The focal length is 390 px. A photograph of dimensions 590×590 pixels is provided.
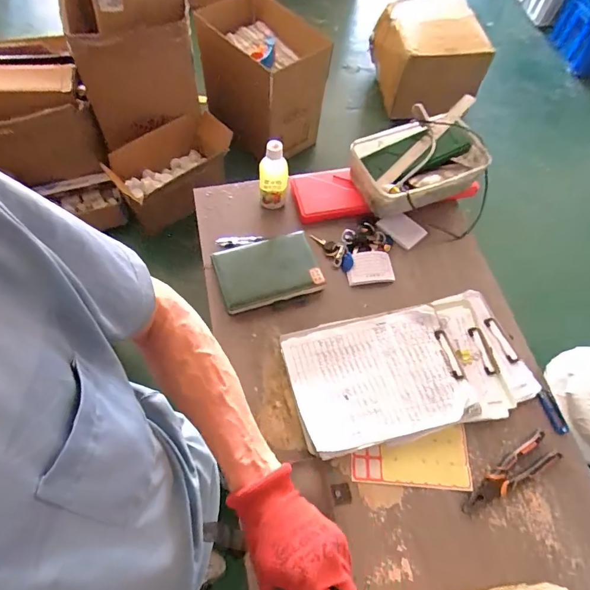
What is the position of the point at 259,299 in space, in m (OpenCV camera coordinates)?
(-0.072, 0.012, 0.766)

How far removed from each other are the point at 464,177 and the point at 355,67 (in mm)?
1395

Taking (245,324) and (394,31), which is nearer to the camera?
(245,324)

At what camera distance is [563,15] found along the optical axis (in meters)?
1.859

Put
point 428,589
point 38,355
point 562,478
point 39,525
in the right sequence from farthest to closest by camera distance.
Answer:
point 562,478
point 428,589
point 38,355
point 39,525

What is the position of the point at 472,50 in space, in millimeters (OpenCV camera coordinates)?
(614, -851, 1554)

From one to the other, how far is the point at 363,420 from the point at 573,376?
0.983 meters

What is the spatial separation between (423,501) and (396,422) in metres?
0.130

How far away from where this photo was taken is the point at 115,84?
59.01 inches

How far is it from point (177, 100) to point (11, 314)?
1602 millimetres

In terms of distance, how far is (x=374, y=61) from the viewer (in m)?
1.897

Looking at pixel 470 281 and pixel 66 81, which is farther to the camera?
pixel 66 81

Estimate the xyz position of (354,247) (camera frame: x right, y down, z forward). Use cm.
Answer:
(11.8, -9.3, 84.2)

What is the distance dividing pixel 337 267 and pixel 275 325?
188 millimetres

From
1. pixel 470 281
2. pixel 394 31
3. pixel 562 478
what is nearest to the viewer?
pixel 562 478

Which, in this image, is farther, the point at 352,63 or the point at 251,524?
the point at 352,63

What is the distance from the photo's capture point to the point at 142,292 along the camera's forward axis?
1.138ft

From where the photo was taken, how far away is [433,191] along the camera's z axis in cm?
84.1

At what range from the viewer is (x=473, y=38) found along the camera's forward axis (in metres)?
1.537

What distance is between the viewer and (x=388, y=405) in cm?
68.0

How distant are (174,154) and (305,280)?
1.163 meters

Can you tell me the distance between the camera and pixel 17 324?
0.212 meters

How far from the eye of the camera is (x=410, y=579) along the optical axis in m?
0.579
